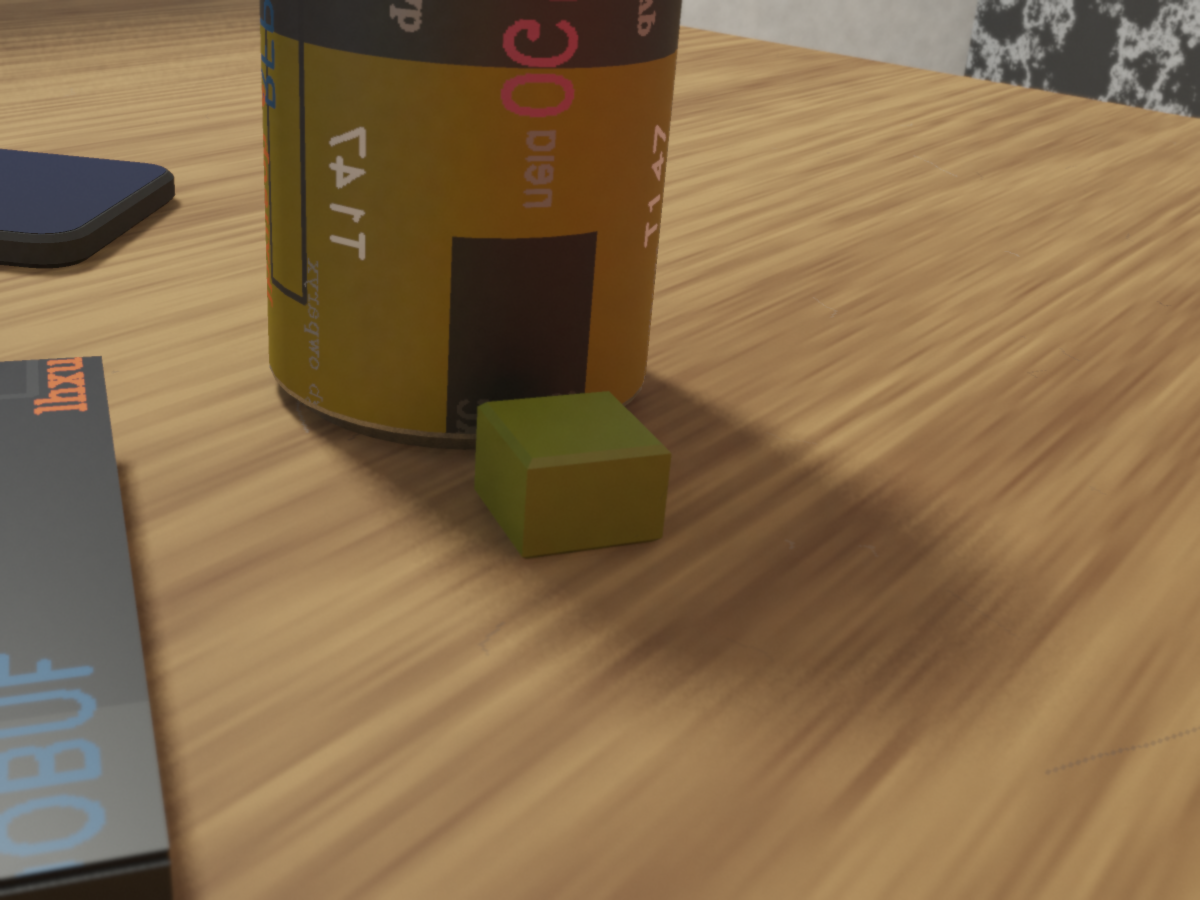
By my estimate, point <149, 386> is 26.3 centimetres from the camera.
The distance from the camera to the block located at <570, 473> is 20.9 centimetres.
Looking through the camera, point <674, 463> is about 25.0 centimetres away.
